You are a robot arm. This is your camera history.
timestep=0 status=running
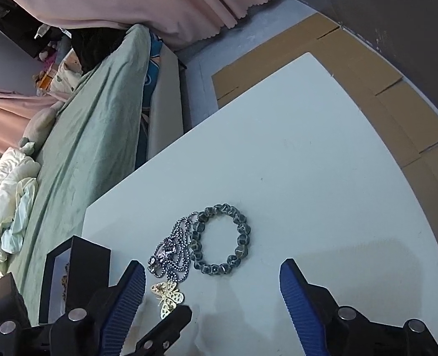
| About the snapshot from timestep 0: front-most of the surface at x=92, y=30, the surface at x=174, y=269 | The surface at x=174, y=269 |
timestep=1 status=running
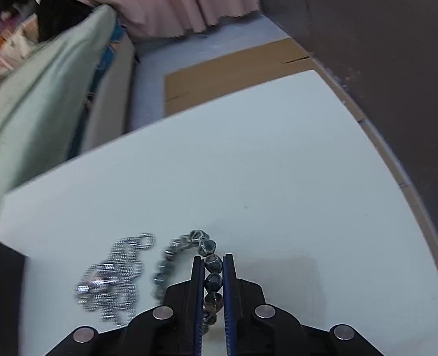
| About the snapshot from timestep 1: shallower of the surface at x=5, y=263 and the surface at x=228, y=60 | The surface at x=5, y=263 |
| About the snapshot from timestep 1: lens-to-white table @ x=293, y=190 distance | 16 cm |
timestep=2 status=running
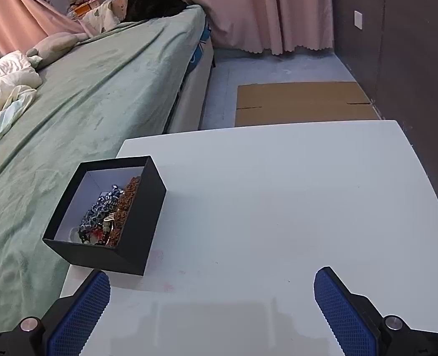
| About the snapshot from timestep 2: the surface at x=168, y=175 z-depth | 33 cm |
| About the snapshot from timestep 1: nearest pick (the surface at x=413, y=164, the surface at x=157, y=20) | The surface at x=413, y=164 |
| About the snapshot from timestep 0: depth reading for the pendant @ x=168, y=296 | 22 cm |
